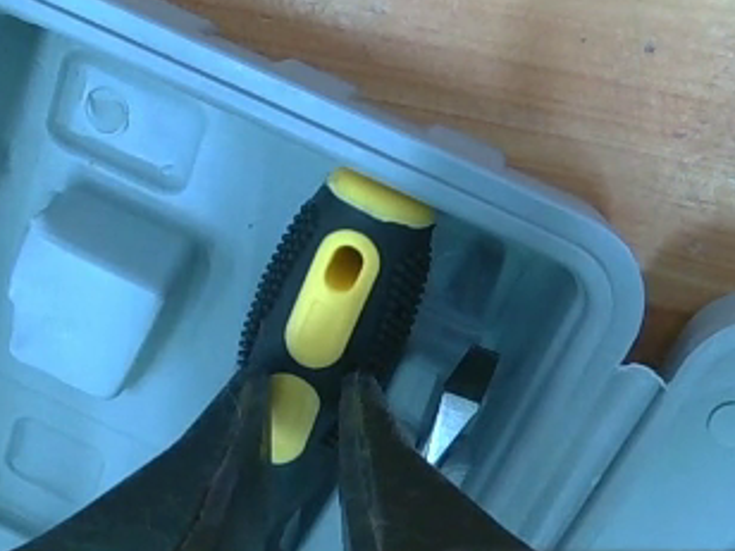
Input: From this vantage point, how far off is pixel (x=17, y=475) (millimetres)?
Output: Pixel (x=17, y=475) appears at a camera distance of 194 millimetres.
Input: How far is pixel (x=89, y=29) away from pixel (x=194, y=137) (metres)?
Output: Pixel (x=89, y=29) and pixel (x=194, y=137) are 0.030 metres apart.
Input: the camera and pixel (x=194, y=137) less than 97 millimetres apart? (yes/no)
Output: No.
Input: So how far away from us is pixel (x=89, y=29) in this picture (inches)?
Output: Pixel (x=89, y=29) sits 5.4 inches from the camera.
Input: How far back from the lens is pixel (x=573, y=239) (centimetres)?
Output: The camera is separated from pixel (x=573, y=239) by 13.4 centimetres.
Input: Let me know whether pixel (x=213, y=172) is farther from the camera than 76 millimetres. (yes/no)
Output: Yes.
